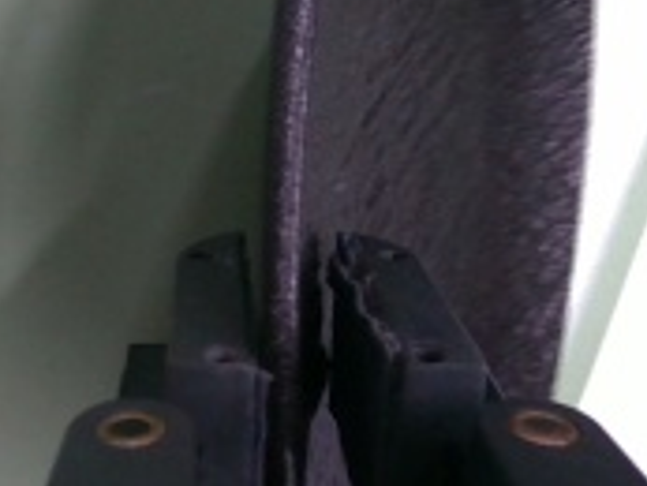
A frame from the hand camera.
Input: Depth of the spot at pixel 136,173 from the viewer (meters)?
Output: about 0.141 meters
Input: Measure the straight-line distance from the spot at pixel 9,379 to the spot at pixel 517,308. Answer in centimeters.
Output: about 14.9 centimeters
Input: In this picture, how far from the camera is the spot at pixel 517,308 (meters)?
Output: about 0.234 meters
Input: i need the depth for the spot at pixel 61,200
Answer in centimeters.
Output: about 13.1 centimeters
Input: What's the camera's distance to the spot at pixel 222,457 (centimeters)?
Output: about 7.7 centimeters
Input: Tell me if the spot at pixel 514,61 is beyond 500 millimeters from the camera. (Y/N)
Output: N
